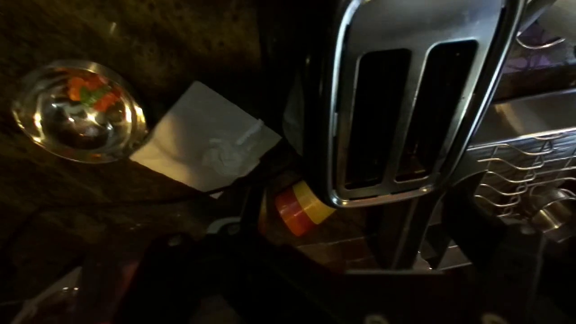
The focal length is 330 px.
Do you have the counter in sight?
Yep.
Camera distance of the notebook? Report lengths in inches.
This image doesn't seem to have a notebook in it.
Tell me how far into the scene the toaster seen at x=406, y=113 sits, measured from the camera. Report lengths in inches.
10.3 inches.
